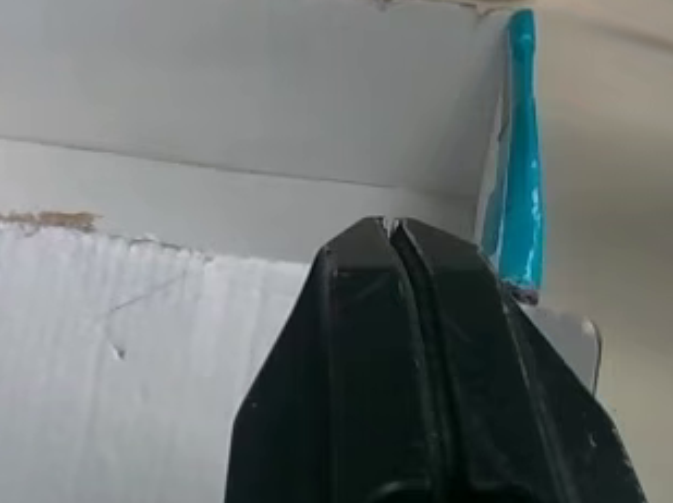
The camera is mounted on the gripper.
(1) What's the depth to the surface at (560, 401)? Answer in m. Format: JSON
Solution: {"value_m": 0.066}
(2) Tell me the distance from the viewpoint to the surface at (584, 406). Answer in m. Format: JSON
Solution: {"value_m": 0.066}
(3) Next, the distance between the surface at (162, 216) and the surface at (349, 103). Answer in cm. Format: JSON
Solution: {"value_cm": 8.2}
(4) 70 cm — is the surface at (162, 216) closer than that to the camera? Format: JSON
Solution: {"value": true}
